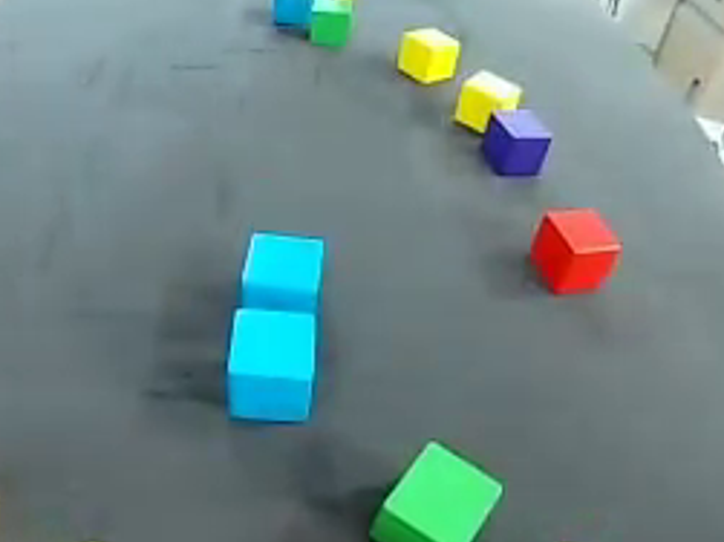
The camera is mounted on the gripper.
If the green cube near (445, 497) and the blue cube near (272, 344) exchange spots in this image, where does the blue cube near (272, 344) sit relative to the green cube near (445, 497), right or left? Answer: right
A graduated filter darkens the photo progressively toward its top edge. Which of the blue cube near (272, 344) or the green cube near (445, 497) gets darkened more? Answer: the blue cube
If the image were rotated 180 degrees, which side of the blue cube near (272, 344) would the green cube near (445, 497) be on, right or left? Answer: left
